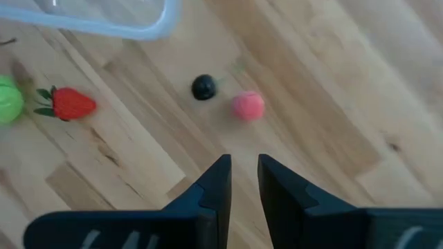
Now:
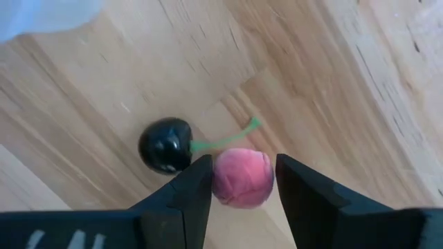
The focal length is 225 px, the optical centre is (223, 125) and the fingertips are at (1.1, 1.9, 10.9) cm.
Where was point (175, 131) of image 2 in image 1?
[207, 80]
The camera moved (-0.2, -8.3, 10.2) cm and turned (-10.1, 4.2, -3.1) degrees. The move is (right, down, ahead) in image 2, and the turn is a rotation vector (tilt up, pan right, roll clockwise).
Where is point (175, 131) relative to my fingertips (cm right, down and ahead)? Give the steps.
Same point in image 1: (207, 80)
Lens distortion: small
Without the rotation = (207, 80) rotated by (10.1, -4.2, 3.1) degrees = (193, 35)
Disparity in y = 35 - 131 = -96 px
Pixels from centre = 35 - 125 = -90 px
Depth = (focal length · move down - pixels from centre · move ahead) / disparity = (225 · (-8.3) - (-90) · 10.2) / (-96) = (-1867.5 - (-918)) / (-96) = -949.5 / (-96) = 9.9 cm
Right of the camera = (x - centre x) · depth / focal length = (175 - 223) · 9.9 / 225 = -2.1 cm
Down from the camera = (y - centre y) · depth / focal length = (131 - 125) · 9.9 / 225 = 0.3 cm
From the fingertips = (right, down, depth) - fingertips = (-2.1, 0.3, 9.9) - (1.1, 1.9, 10.9) = (-3.2, -1.6, -1.0) cm
If I closed now, would that point be between the fingertips? no
